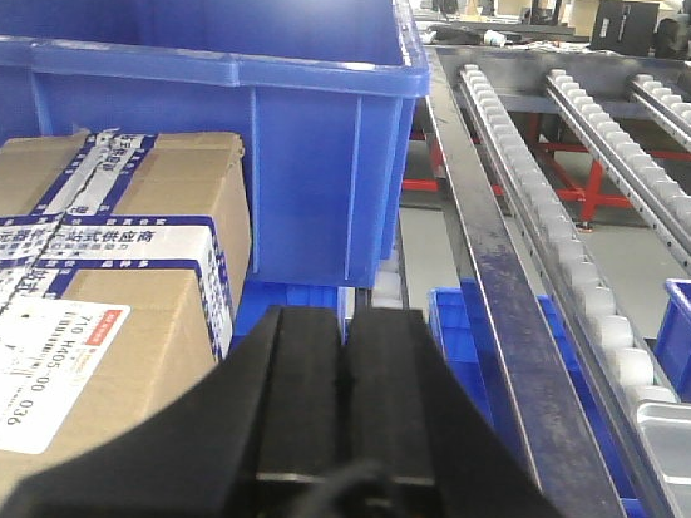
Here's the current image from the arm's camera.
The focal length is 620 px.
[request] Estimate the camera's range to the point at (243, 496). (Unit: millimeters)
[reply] It's 70 millimeters away.
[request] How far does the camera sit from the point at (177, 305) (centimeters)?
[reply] Looks like 27 centimeters.
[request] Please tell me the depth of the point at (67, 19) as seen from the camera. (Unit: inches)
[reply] Roughly 23 inches from the viewpoint.
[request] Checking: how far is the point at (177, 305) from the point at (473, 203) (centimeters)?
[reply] They're about 36 centimeters apart.
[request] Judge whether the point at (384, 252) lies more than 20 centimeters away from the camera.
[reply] yes
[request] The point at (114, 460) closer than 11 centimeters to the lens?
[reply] yes
